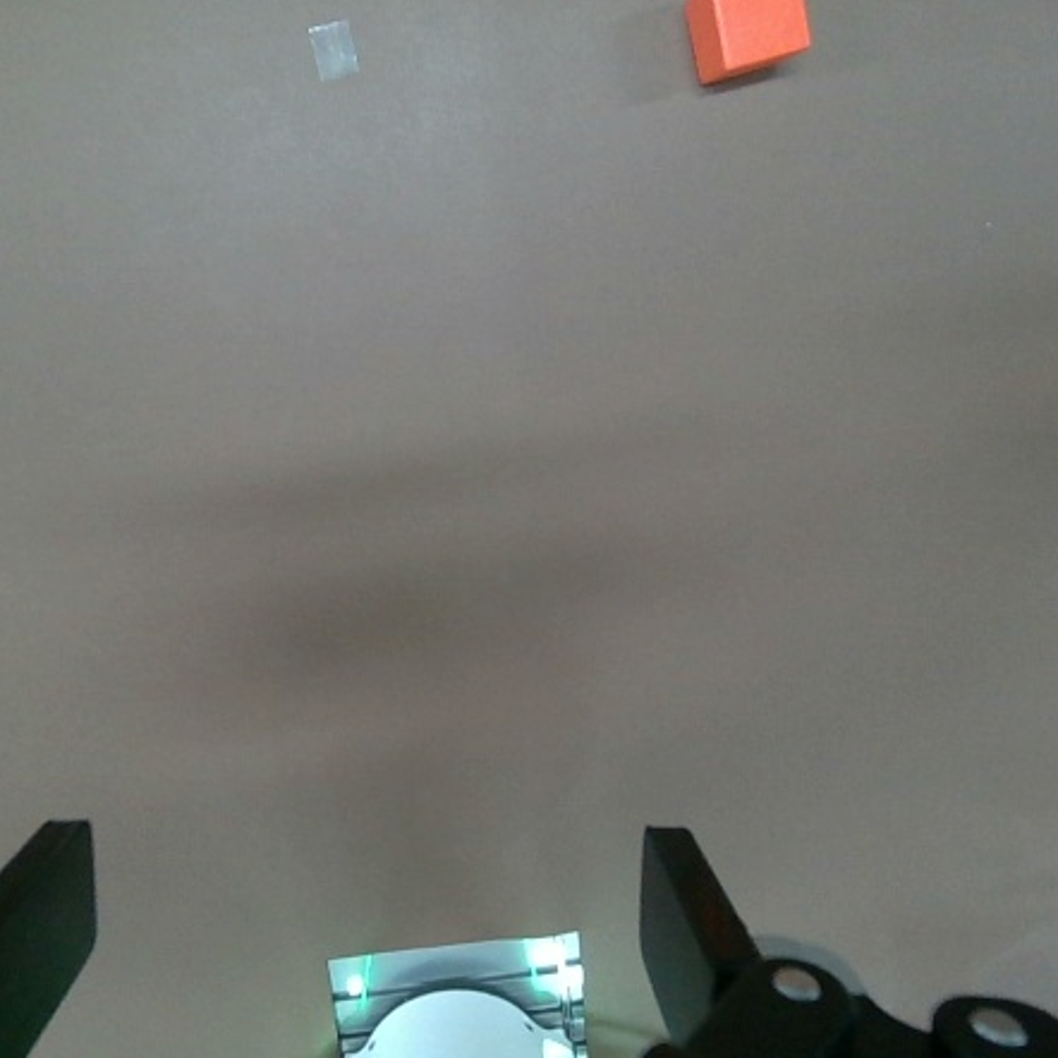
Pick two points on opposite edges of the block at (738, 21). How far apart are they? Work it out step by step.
True size ≈ 6.2 cm
Opposite edges: (692, 35), (804, 2)
Size in the image = √((804 − 692)² + (35 − 2)²) = 117 px
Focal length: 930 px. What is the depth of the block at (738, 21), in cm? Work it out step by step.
Depth = focal length × true size / size in the image = 930 × 6.2 / 117 = 49.3 cm
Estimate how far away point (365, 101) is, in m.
0.559
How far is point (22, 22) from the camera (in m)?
0.541
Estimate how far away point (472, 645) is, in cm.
65.0
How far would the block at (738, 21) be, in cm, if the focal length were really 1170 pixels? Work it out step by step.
Depth = focal length × true size / size in the image = 1170 × 6.2 / 117 = 62.0 cm
